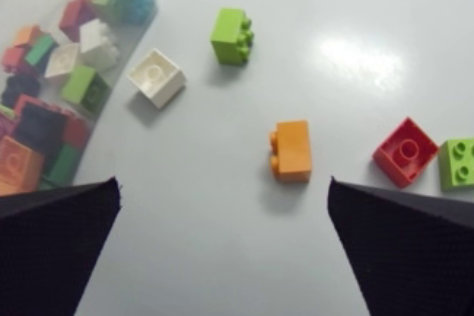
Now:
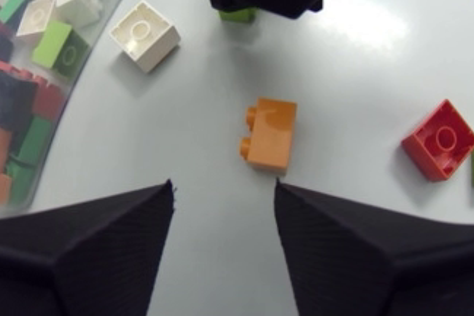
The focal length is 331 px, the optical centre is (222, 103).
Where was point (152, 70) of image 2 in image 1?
[163, 107]
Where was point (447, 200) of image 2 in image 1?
hidden
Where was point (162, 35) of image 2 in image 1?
[171, 77]
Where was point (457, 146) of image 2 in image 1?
[419, 155]
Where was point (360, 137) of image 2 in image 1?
[338, 154]
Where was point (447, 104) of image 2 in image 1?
[408, 120]
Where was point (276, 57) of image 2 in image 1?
[265, 93]
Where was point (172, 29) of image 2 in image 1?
[179, 73]
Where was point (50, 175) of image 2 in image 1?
hidden
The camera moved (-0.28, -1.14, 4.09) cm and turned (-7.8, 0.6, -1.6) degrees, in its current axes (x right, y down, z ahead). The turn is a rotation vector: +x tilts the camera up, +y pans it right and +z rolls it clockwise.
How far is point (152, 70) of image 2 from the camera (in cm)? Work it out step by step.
In image 1: (163, 107)
Lens distortion: small
Corrected for the turn = (163, 107) rotated by (7.8, -0.6, 1.6) degrees = (159, 60)
Parallax in y = 60 - 70 = -10 px
Pixels from centre = 60 - 103 = -43 px
Depth = (focal length × move down - pixels from centre × move ahead) / parallax = (331 × (-1.14) - (-43) × 4.09) / (-10) = (-377.34 - (-175.87)) / (-10) = -201.47 / (-10) = 20.1 cm
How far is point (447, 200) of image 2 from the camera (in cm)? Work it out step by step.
In image 1: hidden, so can't triangulate
Depth by eye ≈ 15.3 cm
